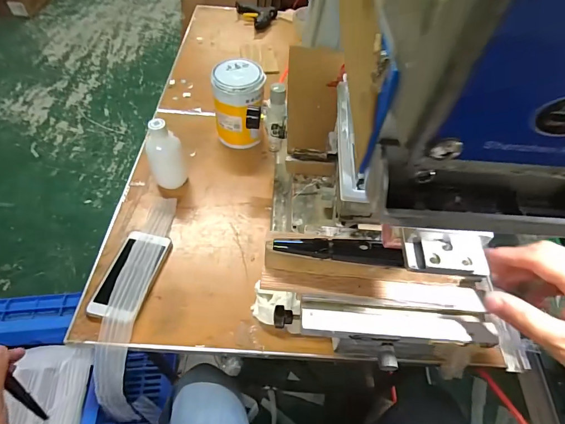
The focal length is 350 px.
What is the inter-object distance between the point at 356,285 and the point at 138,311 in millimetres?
361

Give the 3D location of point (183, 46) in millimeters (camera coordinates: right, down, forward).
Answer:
(-285, -478, 1024)

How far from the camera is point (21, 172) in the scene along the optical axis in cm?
155.8

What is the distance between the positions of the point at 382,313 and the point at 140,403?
3.177 feet

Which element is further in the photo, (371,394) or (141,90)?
(141,90)

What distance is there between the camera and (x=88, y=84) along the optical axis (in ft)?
6.552

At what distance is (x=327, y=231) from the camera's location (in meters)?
0.405

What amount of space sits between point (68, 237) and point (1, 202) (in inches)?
14.61

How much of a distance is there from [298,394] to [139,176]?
811mm

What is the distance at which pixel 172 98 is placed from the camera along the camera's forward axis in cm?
87.6

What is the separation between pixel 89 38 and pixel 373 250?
2.620 m

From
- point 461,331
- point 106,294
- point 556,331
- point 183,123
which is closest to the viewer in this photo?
point 556,331

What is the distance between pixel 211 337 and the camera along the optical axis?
1.768 ft

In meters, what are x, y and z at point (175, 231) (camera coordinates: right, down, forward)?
(-0.196, 0.035, 0.647)

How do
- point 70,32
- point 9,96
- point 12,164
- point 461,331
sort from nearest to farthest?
point 461,331
point 12,164
point 9,96
point 70,32

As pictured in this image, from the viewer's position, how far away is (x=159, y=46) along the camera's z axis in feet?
7.338

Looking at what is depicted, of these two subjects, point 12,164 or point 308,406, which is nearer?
point 308,406

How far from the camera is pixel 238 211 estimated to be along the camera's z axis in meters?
0.684

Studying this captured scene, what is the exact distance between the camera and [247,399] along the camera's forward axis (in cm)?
106.9

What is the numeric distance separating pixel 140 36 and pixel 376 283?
8.263ft

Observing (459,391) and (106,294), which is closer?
(106,294)

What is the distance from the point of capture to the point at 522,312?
0.971 ft

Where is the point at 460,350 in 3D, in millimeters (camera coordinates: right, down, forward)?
(250, 194, 497)
